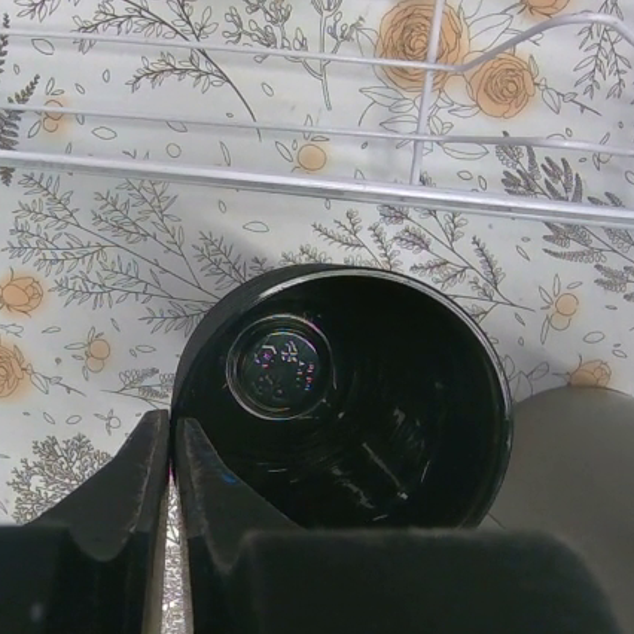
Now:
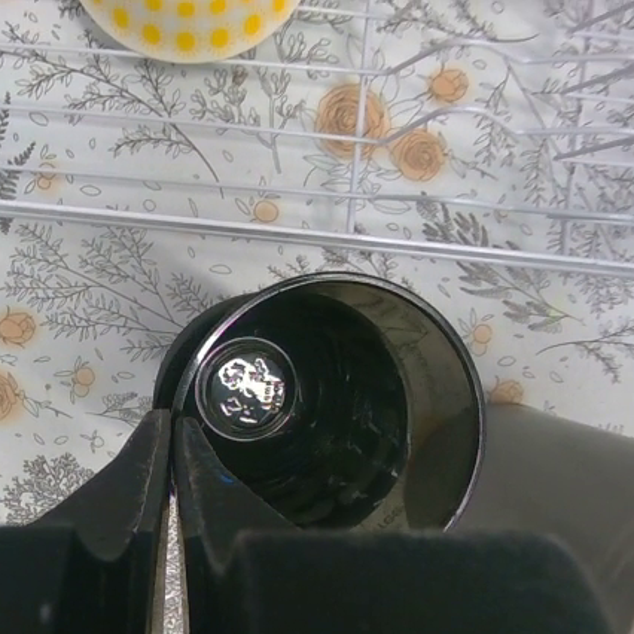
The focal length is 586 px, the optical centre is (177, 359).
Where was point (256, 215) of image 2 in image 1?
[300, 161]
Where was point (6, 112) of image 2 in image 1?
[5, 38]
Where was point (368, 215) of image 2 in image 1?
[436, 160]
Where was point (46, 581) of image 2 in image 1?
on the gripper
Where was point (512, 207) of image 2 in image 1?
[617, 150]
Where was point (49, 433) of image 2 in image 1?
[61, 412]
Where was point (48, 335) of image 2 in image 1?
[57, 302]
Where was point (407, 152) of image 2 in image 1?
[487, 82]
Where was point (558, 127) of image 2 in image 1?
out of view
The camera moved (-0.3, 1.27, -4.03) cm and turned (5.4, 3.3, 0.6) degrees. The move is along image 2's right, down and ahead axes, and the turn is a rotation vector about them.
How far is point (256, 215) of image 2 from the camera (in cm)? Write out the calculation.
Same point in image 1: (300, 161)
Lens distortion: small
With the camera's turn undone = (300, 161) rotated by (-5.4, -3.3, -0.6) degrees = (261, 221)
Shift in y = 221 - 215 = 6 px, too small to triangulate
Estimated depth: about 31.2 cm
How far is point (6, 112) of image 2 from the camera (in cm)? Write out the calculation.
Same point in image 1: (5, 38)
Lens distortion: small
With the camera's turn undone = (5, 38) rotated by (-5.4, -3.3, -0.6) degrees = (-27, 103)
Shift in x = -27 - 6 = -33 px
Pixels from centre = -27 - 177 = -204 px
Depth = (focal length * move right - pixels from centre * move ahead) / shift = (586 * (-0.3) - (-204) * (-4.03)) / (-33) = (-175.8 - 822.12) / (-33) = -997.92 / (-33) = 30.2 cm
